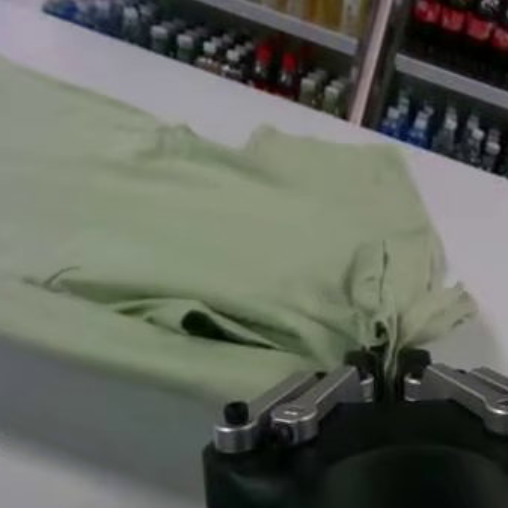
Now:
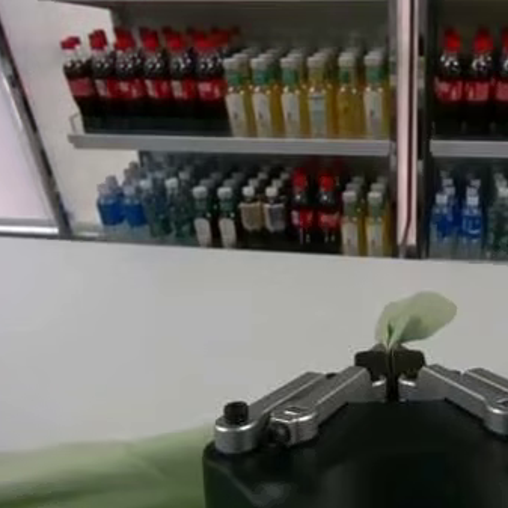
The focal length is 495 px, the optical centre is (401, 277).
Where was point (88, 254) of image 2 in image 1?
[43, 21]
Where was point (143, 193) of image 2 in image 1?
[98, 14]
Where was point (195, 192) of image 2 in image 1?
[153, 30]
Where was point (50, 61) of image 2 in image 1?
out of view
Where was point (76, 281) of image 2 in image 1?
[29, 38]
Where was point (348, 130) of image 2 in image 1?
[324, 16]
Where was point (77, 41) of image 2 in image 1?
out of view
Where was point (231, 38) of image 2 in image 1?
out of view
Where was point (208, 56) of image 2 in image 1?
out of view
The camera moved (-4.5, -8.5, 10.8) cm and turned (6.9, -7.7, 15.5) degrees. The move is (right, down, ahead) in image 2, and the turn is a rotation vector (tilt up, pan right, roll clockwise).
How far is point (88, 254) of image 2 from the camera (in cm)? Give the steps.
Match in image 1: (43, 21)
Lens distortion: small
Without the rotation = (43, 21) rotated by (-6.9, 7.7, -15.5) degrees = (107, 192)
Parallax in y = 192 − 254 = -62 px
Pixels from centre = 192 − 277 = -85 px
Depth = (focal length × move down − pixels from centre × move ahead) ÷ parallax = (495 × (-8.5) − (-85) × 10.8) ÷ (-62) = (-4207.5 − (-918)) ÷ (-62) = -3289.5 ÷ (-62) = 53.1 cm
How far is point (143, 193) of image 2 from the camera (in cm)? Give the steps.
Match in image 1: (98, 14)
Lens distortion: small
Without the rotation = (98, 14) rotated by (-6.9, 7.7, -15.5) degrees = (149, 171)
Parallax in y = 171 − 193 = -22 px
Pixels from centre = 171 − 277 = -106 px
Depth = (focal length × move down − pixels from centre × move ahead) ÷ parallax = (495 × (-8.5) − (-106) × 10.8) ÷ (-22) = (-4207.5 − (-1144.8)) ÷ (-22) = -3062.7 ÷ (-22) = 139.2 cm
